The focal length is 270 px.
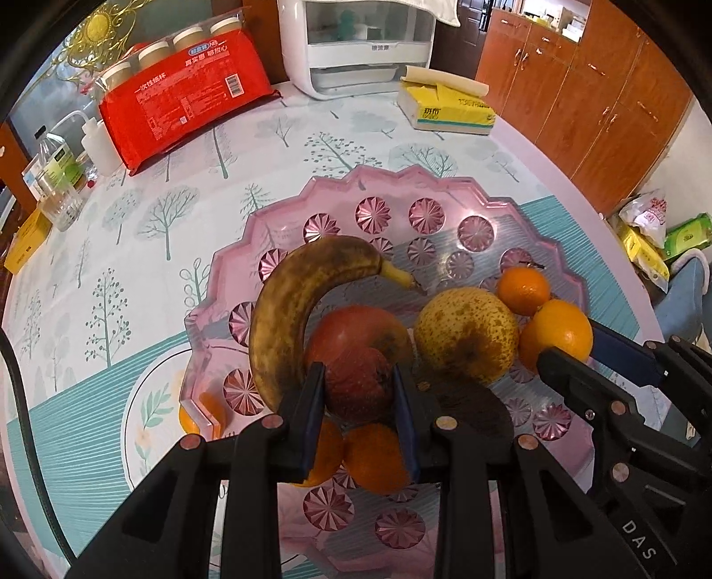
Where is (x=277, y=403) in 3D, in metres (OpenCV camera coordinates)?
(-0.041, 0.055, 0.136)

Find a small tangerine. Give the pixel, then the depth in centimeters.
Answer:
[523, 290], 15.6 centimeters

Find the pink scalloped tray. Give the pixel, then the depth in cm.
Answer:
(338, 187), 18.9 cm

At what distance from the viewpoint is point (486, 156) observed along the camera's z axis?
1.044ft

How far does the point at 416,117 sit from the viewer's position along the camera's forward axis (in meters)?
0.318

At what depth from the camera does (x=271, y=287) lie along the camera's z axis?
15.0cm

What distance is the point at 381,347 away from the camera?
0.474ft

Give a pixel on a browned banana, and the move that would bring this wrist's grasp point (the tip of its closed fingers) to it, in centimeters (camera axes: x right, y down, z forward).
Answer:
(289, 303), offset (-3.5, -3.4, 1.8)

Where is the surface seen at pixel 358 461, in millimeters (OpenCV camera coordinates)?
(2, 80, 122)

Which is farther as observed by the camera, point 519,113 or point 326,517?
point 519,113

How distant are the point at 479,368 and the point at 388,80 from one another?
0.503 meters

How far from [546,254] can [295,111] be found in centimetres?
41.0

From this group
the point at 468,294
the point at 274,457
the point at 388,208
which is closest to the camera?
the point at 274,457

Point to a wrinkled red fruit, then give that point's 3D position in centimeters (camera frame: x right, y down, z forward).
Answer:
(358, 379), at (0.2, 2.9, 10.2)

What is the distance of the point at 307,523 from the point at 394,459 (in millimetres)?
58

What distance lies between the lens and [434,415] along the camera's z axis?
0.269ft

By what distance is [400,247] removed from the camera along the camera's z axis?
213mm

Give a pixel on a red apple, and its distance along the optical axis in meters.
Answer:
(356, 328), 0.146 meters

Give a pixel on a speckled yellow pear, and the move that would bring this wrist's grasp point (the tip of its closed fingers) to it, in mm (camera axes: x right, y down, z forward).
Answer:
(465, 336), offset (63, -15, 14)

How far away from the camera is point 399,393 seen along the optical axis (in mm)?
97

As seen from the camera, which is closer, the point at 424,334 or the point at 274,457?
the point at 274,457

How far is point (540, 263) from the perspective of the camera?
176mm

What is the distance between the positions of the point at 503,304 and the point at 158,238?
1.113ft
